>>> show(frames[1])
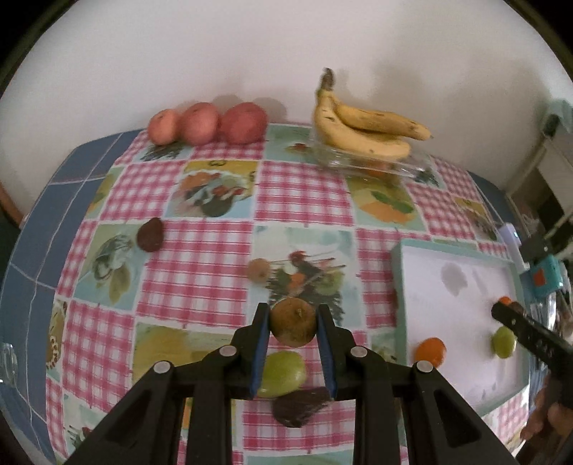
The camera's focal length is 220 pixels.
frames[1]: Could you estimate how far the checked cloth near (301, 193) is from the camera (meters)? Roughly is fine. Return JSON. {"estimate_m": 0.28}
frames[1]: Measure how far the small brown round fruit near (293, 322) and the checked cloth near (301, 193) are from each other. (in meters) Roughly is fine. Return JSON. {"estimate_m": 0.21}
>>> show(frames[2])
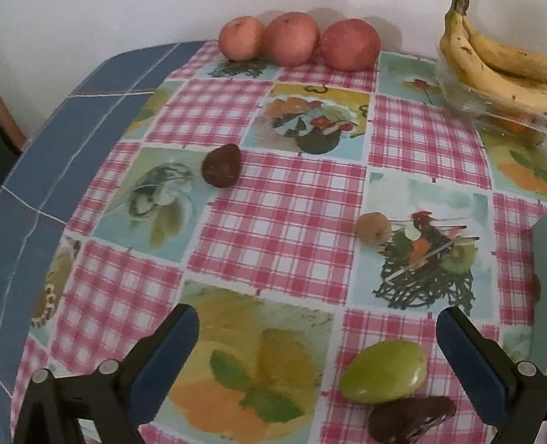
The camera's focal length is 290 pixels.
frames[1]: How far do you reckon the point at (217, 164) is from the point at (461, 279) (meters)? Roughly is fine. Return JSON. {"estimate_m": 0.40}
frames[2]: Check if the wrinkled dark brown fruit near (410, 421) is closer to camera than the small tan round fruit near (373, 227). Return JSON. {"estimate": true}
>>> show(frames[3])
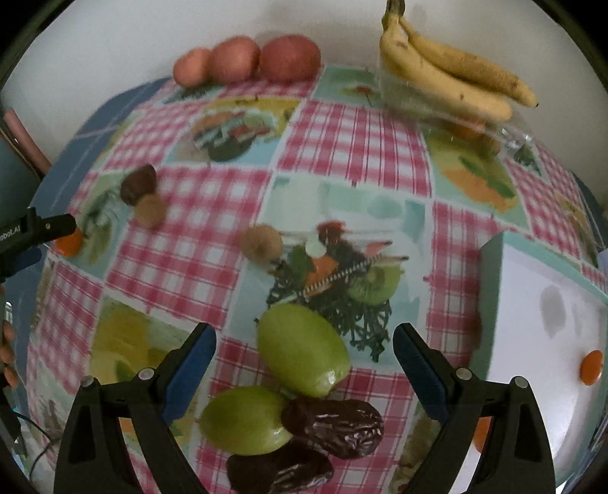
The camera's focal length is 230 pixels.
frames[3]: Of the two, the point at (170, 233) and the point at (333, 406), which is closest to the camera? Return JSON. {"estimate": "point at (333, 406)"}
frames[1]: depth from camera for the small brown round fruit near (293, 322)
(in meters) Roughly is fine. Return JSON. {"estimate_m": 0.10}
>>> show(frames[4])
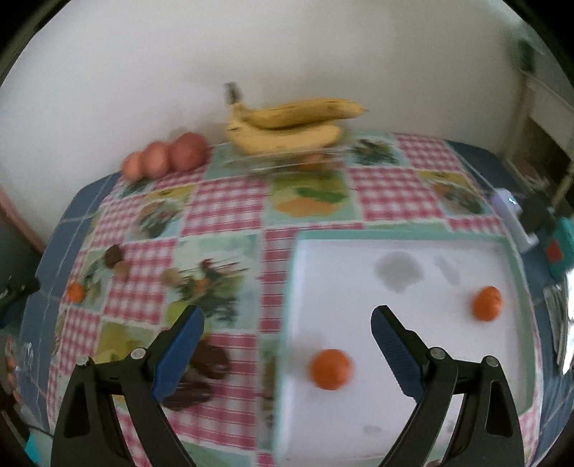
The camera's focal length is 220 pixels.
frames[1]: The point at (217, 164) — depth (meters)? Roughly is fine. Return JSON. {"estimate_m": 0.30}
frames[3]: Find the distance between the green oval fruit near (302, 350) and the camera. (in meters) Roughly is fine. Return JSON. {"estimate_m": 0.10}
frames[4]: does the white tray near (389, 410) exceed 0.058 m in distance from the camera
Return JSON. {"estimate": true}
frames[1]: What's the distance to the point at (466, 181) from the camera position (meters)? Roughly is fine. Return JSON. {"estimate_m": 0.38}
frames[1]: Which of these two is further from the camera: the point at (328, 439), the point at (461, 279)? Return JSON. {"estimate": "point at (461, 279)"}
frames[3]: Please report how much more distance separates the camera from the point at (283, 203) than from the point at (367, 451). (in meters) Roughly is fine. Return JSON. {"estimate_m": 0.08}
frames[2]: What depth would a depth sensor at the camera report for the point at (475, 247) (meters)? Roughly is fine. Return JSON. {"estimate_m": 0.19}
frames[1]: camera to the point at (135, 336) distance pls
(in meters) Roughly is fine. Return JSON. {"estimate_m": 0.17}
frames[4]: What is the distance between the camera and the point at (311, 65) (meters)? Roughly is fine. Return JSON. {"estimate_m": 0.29}
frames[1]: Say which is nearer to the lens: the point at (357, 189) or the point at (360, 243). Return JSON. {"estimate": "point at (360, 243)"}
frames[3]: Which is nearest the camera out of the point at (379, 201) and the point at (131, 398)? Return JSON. {"estimate": "point at (131, 398)"}
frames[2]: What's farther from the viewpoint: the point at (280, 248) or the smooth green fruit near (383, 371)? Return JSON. {"estimate": "point at (280, 248)"}
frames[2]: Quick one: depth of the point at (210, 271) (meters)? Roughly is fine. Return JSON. {"estimate_m": 0.21}
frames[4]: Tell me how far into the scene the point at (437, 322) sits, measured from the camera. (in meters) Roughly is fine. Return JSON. {"estimate_m": 0.18}
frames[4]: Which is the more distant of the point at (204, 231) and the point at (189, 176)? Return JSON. {"estimate": "point at (189, 176)"}
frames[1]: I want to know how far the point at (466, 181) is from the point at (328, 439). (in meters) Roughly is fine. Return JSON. {"estimate_m": 0.56}
